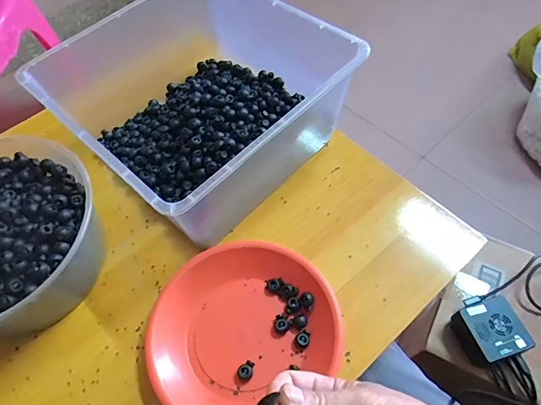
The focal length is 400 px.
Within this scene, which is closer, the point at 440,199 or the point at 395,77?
the point at 440,199

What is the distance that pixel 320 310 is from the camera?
0.426 meters

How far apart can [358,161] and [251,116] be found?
156 millimetres

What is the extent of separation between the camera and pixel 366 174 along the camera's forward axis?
20.96 inches

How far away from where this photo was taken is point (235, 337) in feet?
1.425

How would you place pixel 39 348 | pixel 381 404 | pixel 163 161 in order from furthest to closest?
pixel 163 161, pixel 39 348, pixel 381 404

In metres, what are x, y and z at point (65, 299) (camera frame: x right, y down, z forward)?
(-0.233, 0.110, 0.459)

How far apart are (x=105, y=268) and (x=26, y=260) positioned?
9.6 cm

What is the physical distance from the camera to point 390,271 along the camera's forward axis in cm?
46.1

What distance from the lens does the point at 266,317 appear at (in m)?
0.442

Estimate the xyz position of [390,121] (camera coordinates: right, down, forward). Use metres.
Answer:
(0.663, -0.447, 2.230)

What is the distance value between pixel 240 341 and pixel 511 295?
16.91 inches

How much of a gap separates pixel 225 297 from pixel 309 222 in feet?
0.450

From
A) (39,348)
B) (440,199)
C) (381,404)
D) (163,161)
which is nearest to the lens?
(381,404)

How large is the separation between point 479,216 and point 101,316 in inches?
37.96

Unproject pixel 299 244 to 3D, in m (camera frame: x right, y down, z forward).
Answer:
(0.035, 0.051, 0.483)

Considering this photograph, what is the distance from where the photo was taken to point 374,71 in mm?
2061

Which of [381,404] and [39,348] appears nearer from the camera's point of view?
[381,404]

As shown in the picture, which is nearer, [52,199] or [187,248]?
[52,199]

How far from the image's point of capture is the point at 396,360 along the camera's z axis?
18.32 inches

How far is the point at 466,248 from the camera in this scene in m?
0.459

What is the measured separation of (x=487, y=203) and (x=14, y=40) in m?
1.190

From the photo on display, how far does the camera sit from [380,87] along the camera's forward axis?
2.126 meters
